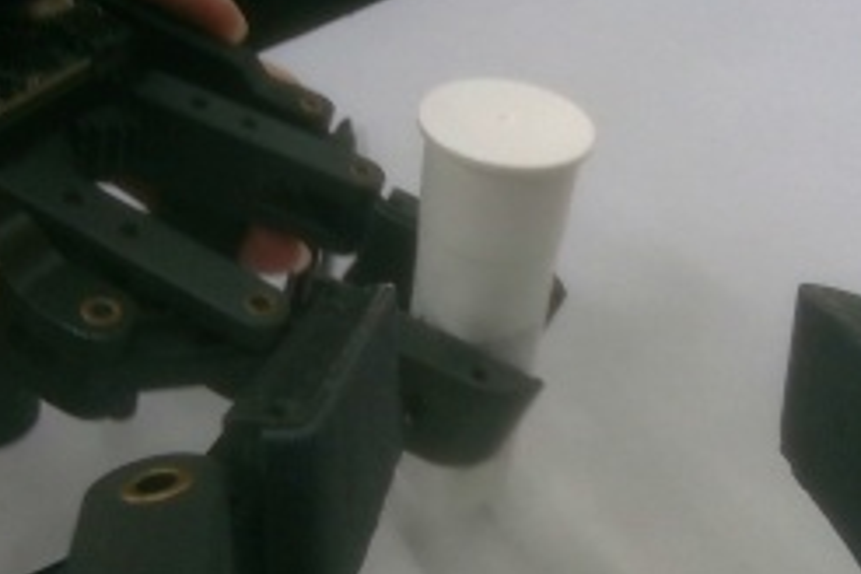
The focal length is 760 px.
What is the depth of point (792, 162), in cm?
26.2
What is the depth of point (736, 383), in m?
0.198
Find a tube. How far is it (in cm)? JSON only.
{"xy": [495, 218], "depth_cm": 11.9}
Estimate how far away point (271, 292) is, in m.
0.120
